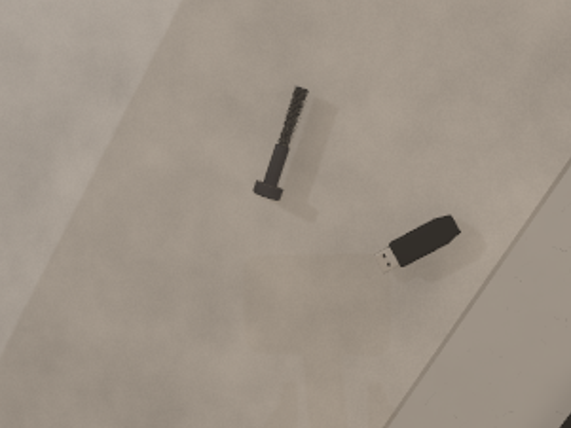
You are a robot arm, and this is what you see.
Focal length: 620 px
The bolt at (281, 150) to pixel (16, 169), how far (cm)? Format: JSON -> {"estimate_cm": 12.4}
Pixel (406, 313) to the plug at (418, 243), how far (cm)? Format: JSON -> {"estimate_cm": 2.9}
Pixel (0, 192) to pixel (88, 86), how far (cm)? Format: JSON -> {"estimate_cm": 6.4}
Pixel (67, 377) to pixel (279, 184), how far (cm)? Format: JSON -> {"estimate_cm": 13.1}
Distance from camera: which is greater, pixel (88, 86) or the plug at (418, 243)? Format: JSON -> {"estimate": "pixel (88, 86)"}
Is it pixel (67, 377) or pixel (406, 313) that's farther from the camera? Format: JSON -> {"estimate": "pixel (67, 377)"}
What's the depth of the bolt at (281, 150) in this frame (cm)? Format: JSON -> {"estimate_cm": 23.9}
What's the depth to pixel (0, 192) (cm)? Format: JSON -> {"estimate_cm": 28.1}
